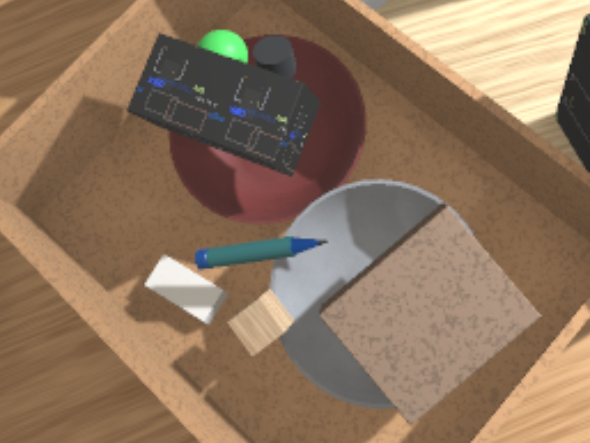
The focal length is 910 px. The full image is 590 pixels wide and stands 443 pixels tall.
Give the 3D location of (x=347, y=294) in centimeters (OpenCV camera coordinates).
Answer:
(3.5, 4.7, 60.4)

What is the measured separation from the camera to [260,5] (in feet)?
2.635

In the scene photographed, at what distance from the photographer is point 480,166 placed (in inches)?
29.00

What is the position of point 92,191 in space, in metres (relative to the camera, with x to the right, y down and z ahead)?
(-0.173, -0.027, 0.788)

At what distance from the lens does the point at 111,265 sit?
77.0cm

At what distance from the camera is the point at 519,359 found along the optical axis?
0.699m

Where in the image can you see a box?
(226,104)

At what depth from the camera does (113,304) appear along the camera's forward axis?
73.6 cm

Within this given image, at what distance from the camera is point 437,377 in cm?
60.3

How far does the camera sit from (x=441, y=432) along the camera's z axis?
69.7 centimetres

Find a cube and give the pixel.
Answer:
[260, 322]

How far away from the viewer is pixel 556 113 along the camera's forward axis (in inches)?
28.58
